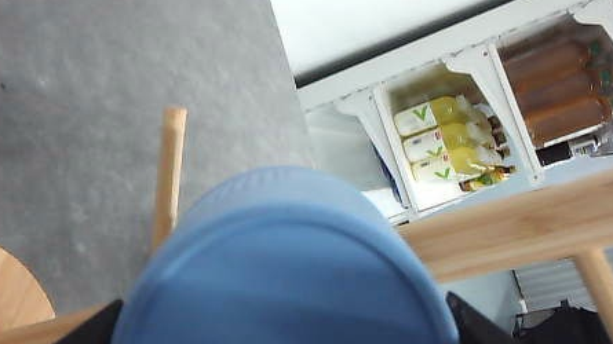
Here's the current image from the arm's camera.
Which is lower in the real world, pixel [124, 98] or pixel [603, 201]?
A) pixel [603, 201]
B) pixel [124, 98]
B)
